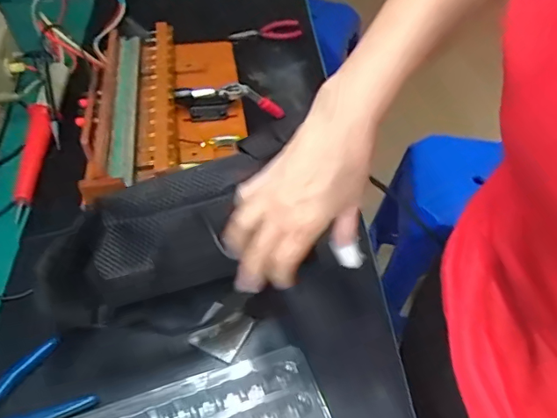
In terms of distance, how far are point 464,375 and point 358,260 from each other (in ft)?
0.374

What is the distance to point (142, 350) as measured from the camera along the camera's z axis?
485 mm

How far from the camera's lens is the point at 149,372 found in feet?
1.582

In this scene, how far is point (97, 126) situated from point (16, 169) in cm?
12.3

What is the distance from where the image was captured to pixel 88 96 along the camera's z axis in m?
0.652

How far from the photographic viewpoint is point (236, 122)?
67.4cm

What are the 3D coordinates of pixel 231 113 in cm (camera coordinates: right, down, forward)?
(-6.5, -13.2, 67.3)

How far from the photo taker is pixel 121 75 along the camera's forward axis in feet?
2.205

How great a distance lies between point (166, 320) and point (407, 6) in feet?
1.225

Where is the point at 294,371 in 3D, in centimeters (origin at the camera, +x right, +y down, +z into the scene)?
(1.5, 14.9, 44.8)

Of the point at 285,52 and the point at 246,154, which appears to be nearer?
the point at 246,154

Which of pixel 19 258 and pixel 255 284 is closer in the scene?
pixel 255 284

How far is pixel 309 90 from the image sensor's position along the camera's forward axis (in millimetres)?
766

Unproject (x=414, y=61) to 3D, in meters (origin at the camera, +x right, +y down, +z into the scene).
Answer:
(0.098, -0.107, 0.353)

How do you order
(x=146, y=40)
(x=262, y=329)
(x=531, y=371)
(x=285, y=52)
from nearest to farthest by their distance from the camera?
1. (x=531, y=371)
2. (x=262, y=329)
3. (x=146, y=40)
4. (x=285, y=52)

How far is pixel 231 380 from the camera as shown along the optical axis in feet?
1.469

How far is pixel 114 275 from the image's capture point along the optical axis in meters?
0.475

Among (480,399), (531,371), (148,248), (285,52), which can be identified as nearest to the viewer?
(531,371)

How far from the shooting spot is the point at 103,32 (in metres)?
0.790

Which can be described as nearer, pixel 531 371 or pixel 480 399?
pixel 531 371

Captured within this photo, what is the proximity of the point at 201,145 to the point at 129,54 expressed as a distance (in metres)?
0.194

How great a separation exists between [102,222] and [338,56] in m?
1.032

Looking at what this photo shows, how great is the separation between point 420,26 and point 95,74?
46.3cm
